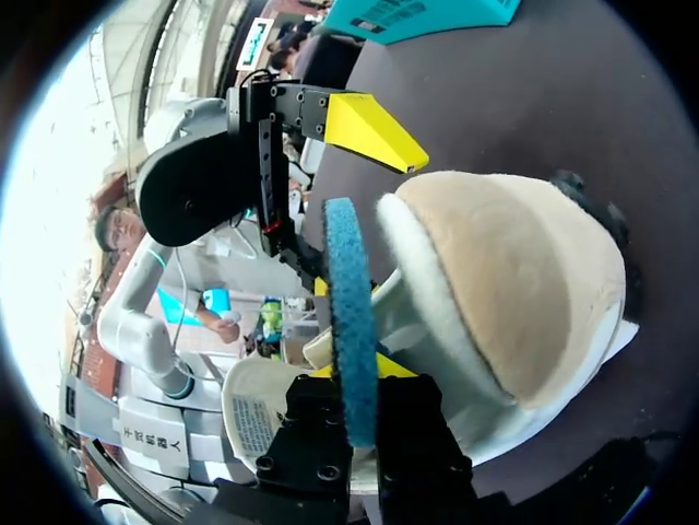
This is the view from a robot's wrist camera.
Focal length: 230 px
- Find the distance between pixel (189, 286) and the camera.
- About 29 inches from the camera.
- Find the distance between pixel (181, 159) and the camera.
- About 3 inches from the camera.
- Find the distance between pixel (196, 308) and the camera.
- About 28 inches from the camera.
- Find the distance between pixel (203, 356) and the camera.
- About 22 inches from the camera.
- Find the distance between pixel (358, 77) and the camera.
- About 17 inches from the camera.
